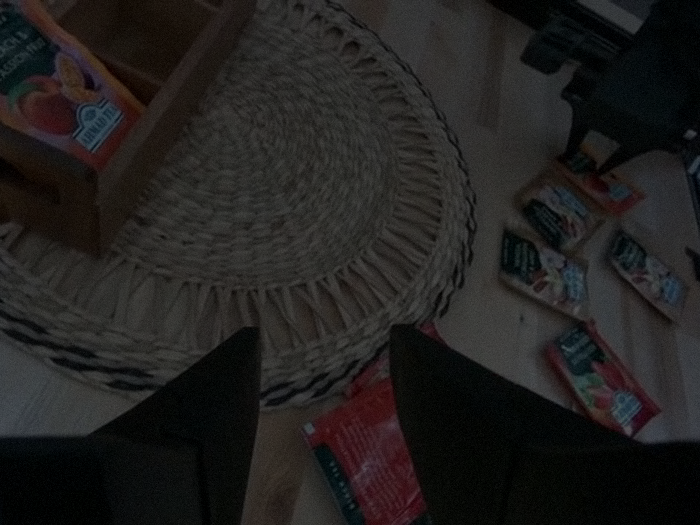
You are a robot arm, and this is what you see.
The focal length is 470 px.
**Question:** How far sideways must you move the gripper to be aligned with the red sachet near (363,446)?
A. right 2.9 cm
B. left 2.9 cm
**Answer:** A

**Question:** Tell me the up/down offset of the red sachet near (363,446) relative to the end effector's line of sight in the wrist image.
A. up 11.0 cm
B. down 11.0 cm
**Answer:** B

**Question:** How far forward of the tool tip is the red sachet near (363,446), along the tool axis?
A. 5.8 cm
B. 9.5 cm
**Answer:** B

